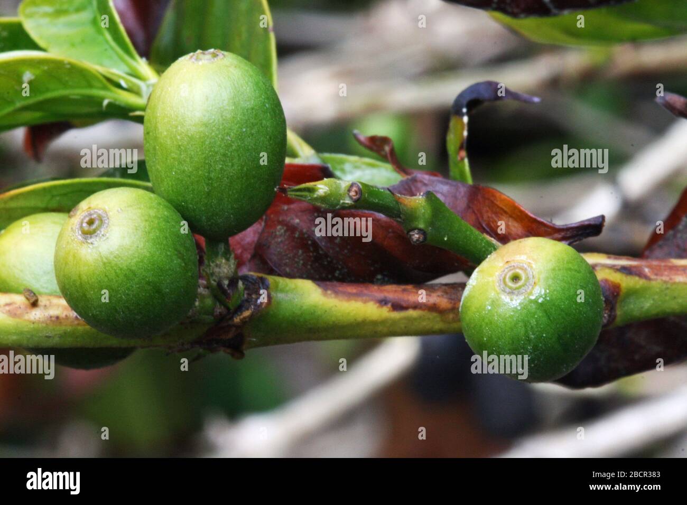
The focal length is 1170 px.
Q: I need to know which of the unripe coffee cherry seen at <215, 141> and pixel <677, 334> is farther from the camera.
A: Pixel <677, 334>
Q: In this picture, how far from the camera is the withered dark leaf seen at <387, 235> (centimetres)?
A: 10.5 cm
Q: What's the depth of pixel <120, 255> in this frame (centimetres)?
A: 9.1 cm
